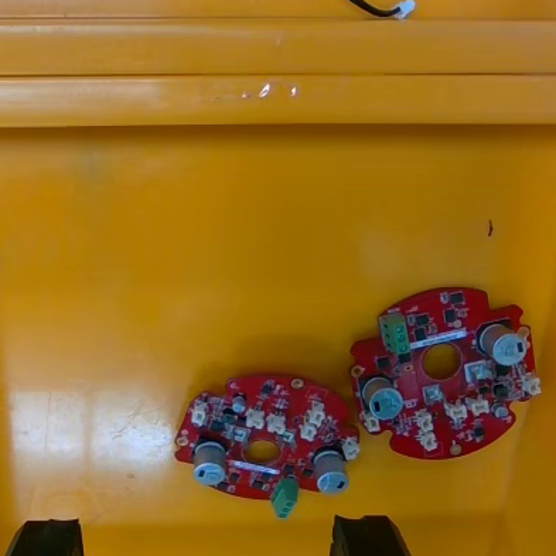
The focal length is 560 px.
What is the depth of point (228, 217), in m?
0.254
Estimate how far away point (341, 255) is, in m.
0.262
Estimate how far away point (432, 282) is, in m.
0.269
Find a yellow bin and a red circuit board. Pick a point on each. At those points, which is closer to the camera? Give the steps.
Yellow bin: at (89, 181), depth: about 24.6 cm
Red circuit board: at (473, 402), depth: about 27.7 cm
Depths: 24.6 < 27.7
Closer: yellow bin
